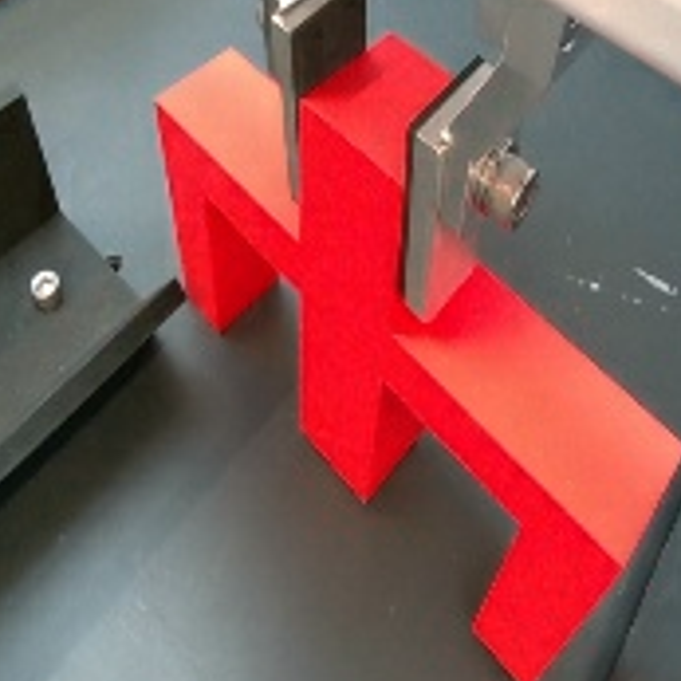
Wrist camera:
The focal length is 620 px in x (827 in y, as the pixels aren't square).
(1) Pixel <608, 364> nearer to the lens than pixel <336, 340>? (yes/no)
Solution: No
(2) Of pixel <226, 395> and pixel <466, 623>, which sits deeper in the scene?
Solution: Pixel <226, 395>
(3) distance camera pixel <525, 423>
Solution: 135 mm
